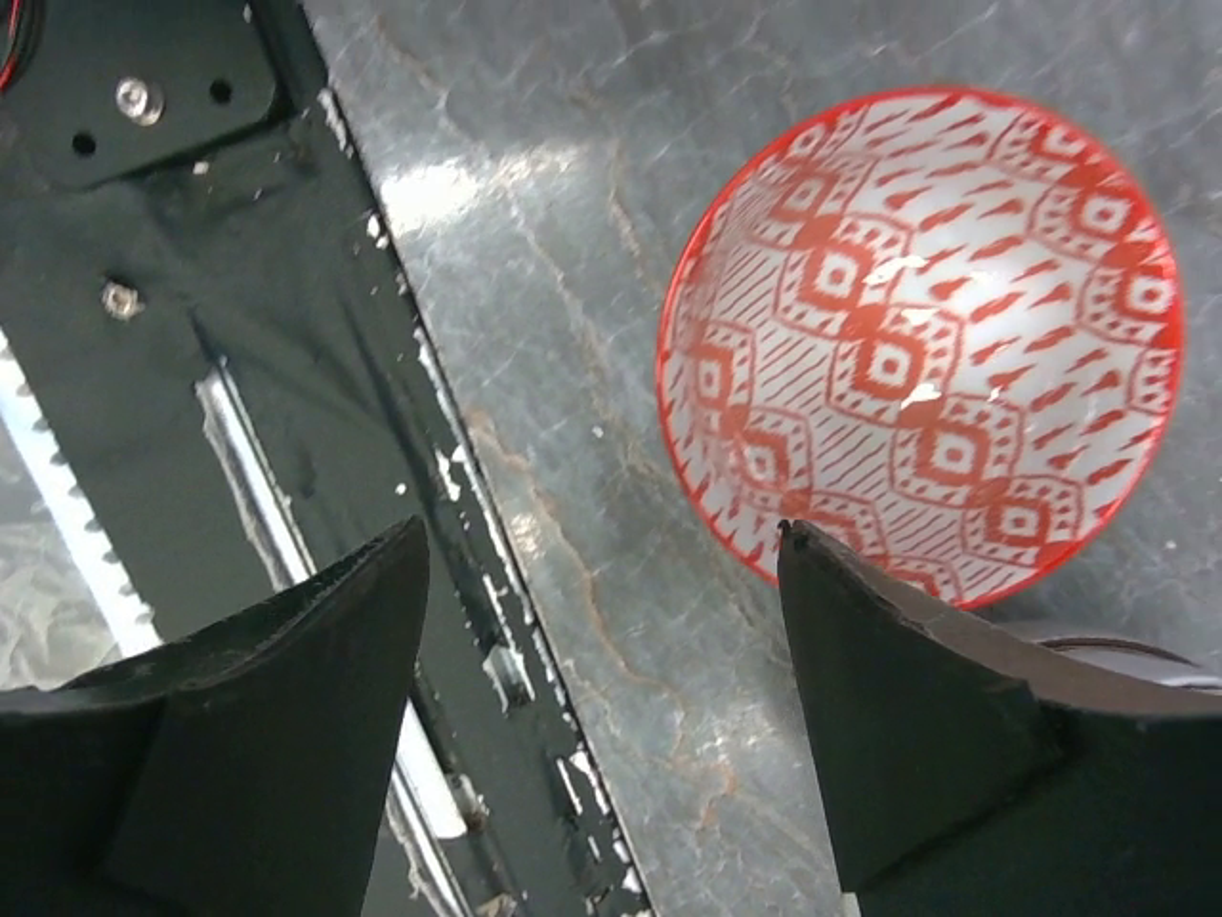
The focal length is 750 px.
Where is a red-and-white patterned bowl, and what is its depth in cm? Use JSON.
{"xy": [923, 335], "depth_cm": 20.8}
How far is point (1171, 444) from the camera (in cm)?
22.6
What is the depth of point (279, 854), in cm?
7.9
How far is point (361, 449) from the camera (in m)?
0.222
